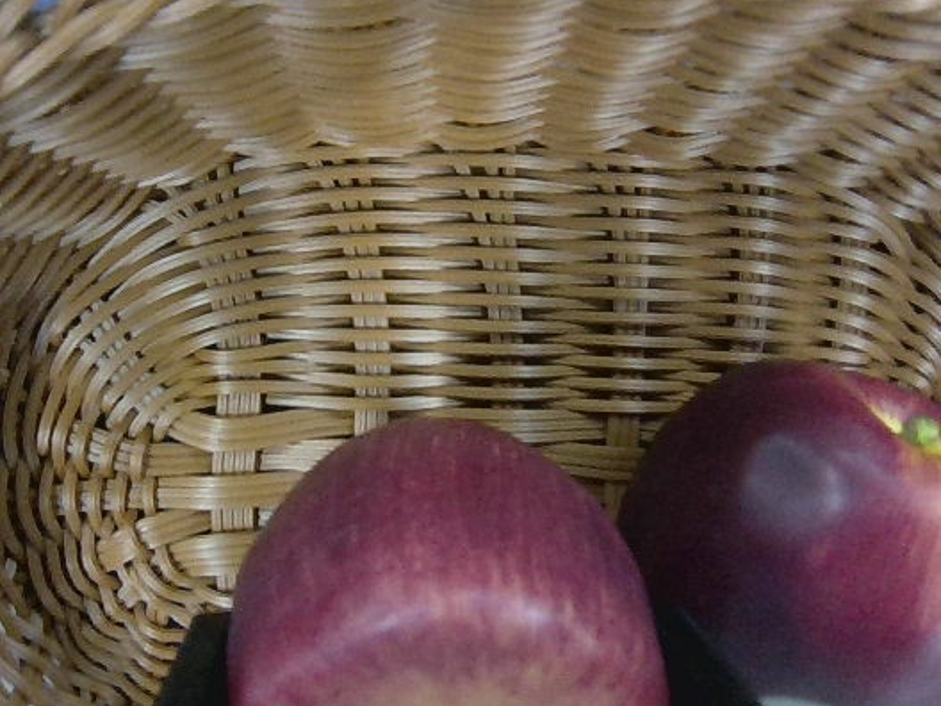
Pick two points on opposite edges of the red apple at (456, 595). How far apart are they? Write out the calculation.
Real size ≈ 6.5 cm
Opposite edges: (236, 595), (644, 595)
Apparent size = 644 − 236 = 408 px
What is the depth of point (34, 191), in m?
0.166
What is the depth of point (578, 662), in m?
0.117
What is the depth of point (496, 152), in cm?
20.1
